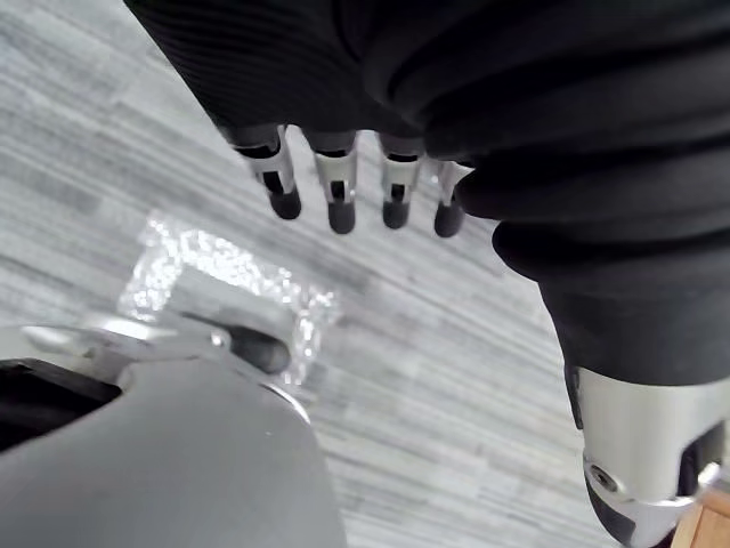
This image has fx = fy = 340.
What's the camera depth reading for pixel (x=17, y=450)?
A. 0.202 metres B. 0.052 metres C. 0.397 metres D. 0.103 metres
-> D
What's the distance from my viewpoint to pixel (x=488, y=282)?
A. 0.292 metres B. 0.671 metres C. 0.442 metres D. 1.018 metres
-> B
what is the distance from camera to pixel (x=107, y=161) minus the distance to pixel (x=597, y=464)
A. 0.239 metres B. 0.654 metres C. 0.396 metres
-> C
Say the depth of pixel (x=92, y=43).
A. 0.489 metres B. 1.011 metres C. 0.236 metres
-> A
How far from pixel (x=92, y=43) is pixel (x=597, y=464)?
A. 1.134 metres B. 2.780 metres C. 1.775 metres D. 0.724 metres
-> D
